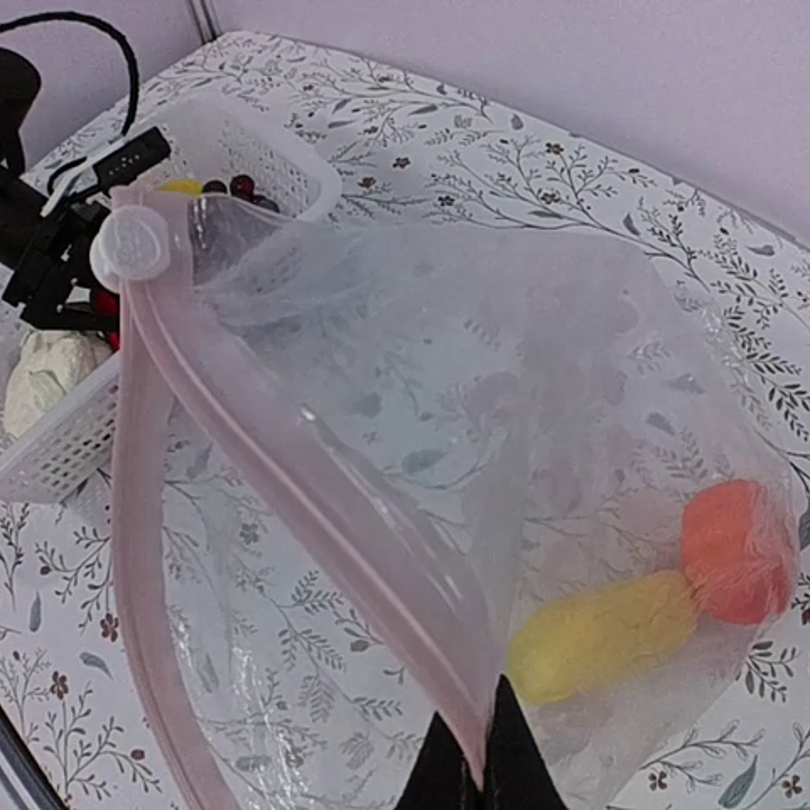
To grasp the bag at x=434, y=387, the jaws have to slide left.
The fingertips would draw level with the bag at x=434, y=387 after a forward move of 28.8 cm.
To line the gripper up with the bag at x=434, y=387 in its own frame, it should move 2.3 cm to the left and 6.7 cm down.
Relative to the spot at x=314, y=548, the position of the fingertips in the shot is lower.
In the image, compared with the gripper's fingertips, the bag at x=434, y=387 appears higher.
